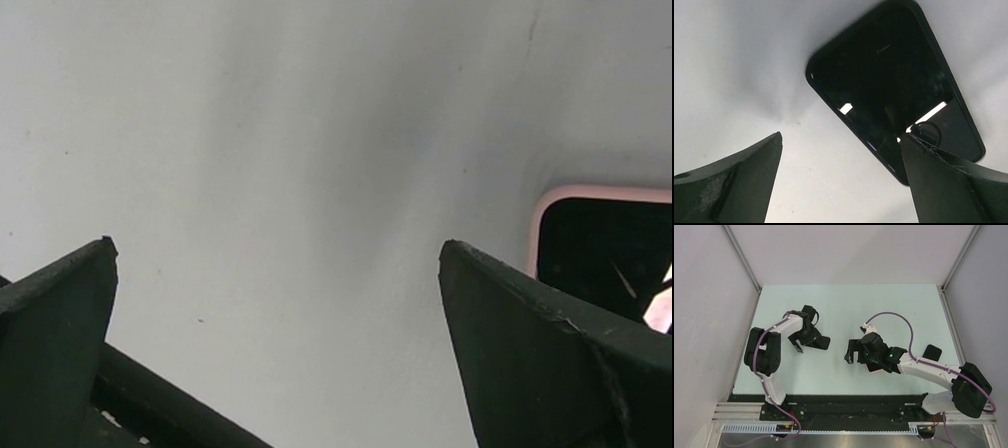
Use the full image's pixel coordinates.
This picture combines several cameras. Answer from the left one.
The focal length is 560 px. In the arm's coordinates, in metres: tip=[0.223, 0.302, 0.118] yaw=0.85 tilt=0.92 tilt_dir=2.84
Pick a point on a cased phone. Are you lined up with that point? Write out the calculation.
Cased phone: at (604, 251)
Spot straight below the gripper: (392, 212)
Offset right in the image ≈ 0.080 m
Offset up in the image ≈ -0.009 m
Image right, in the arm's axes = (cos(yaw), sin(yaw)) = (cos(0.85), sin(0.85)) = (0.660, 0.751)
Image up, in the arm's axes = (-sin(yaw), cos(yaw)) = (-0.751, 0.660)
Move = offset right × image right + offset up × image up = 0.080 × (0.660, 0.751) + (-0.009) × (-0.751, 0.660) = (0.060, 0.054) m
New position = tip + move = (0.223, 0.302) + (0.060, 0.054) = (0.283, 0.356) m
Length of the move = √(0.060² + 0.054²) = 0.081 m
Lined up (within 0.02 m)? 0.081 ≥ 0.02, so no
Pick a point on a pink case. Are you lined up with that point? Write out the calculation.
Pink case: at (618, 193)
Spot straight below the gripper: (392, 212)
Offset right in the image ≈ 0.084 m
Offset up in the image ≈ 0.012 m
Image right, in the arm's axes = (cos(yaw), sin(yaw)) = (cos(0.85), sin(0.85)) = (0.660, 0.751)
Image up, in the arm's axes = (-sin(yaw), cos(yaw)) = (-0.751, 0.660)
Move = offset right × image right + offset up × image up = 0.084 × (0.660, 0.751) + 0.012 × (-0.751, 0.660) = (0.046, 0.071) m
New position = tip + move = (0.223, 0.302) + (0.046, 0.071) = (0.269, 0.373) m
Length of the move = √(0.046² + 0.071²) = 0.085 m
Lined up (within 0.02 m)? 0.085 ≥ 0.02, so no
